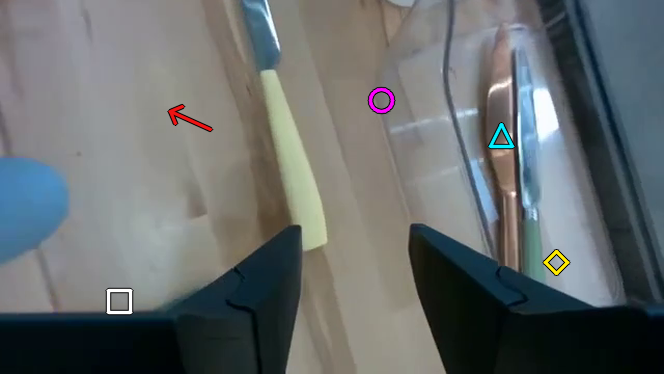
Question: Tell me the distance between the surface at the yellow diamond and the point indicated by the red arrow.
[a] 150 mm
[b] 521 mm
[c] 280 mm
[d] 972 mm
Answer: [c] 280 mm

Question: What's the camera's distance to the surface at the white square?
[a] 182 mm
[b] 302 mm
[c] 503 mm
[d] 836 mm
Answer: [a] 182 mm

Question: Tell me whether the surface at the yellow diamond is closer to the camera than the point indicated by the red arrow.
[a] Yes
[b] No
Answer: [b] No

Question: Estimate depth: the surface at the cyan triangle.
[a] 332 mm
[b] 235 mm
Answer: [b] 235 mm

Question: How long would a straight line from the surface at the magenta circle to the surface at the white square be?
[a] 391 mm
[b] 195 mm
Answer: [b] 195 mm

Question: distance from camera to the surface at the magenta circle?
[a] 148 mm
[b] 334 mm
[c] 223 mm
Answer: [c] 223 mm

